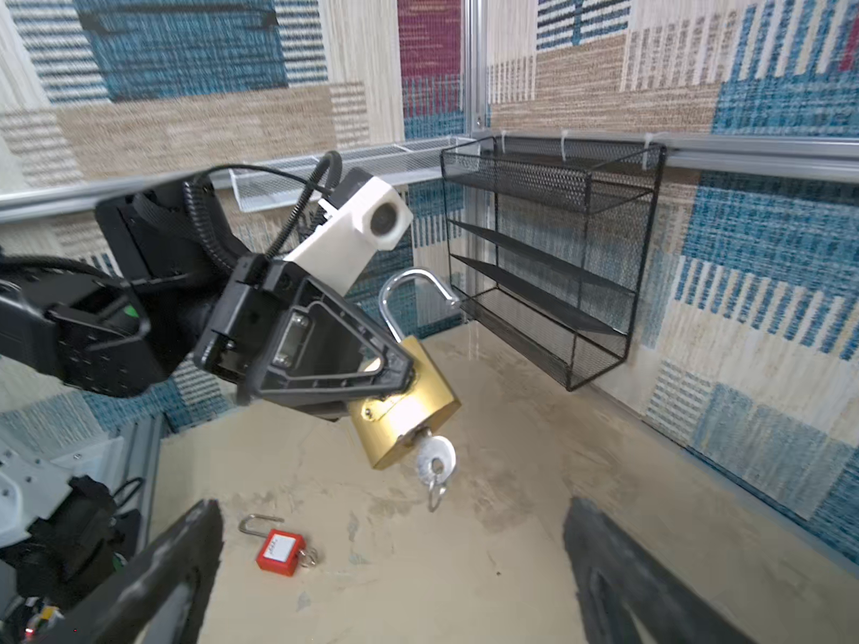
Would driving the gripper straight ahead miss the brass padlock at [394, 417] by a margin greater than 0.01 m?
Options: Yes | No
Yes
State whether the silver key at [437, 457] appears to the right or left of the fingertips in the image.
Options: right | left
right
